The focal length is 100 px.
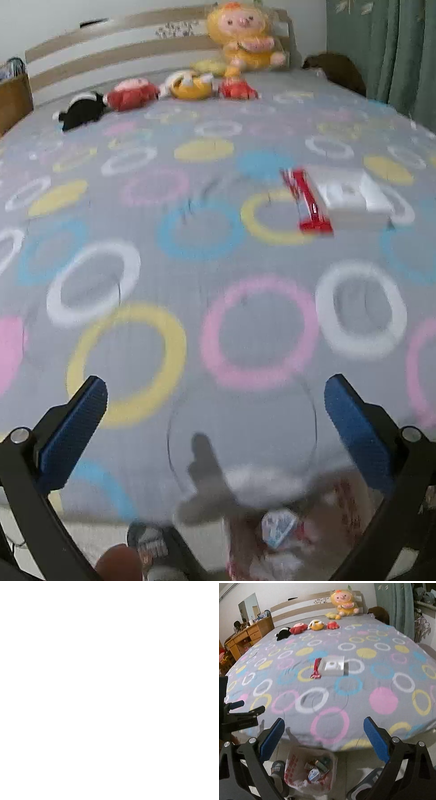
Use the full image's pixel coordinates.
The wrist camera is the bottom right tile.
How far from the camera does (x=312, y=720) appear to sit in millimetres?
276

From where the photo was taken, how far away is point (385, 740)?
69mm

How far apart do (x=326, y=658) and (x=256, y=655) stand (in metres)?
0.75

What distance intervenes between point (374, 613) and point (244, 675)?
1812 millimetres

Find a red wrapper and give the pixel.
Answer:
(316, 668)

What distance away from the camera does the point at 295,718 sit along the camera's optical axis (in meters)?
0.28

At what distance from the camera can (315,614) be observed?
60.24 inches

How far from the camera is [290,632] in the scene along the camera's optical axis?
0.97 meters

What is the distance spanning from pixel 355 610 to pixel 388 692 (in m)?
1.55

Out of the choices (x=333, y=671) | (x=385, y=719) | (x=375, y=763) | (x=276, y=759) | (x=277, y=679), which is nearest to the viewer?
(x=385, y=719)

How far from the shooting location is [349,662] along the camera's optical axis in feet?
1.45

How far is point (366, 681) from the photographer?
0.35 m

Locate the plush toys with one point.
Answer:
(315, 625)

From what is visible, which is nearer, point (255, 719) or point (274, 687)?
point (255, 719)

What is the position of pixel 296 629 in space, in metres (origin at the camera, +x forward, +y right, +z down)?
(0.888, -0.309, -0.618)

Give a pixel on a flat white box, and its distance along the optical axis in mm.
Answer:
[333, 665], 402 mm

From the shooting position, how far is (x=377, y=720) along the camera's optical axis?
0.818ft

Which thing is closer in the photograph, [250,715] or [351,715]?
[250,715]

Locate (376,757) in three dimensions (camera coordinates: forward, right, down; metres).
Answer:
(0.517, 0.317, 0.418)

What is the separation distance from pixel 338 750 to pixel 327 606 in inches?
80.33

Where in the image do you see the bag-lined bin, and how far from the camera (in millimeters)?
[310, 769], 506 millimeters
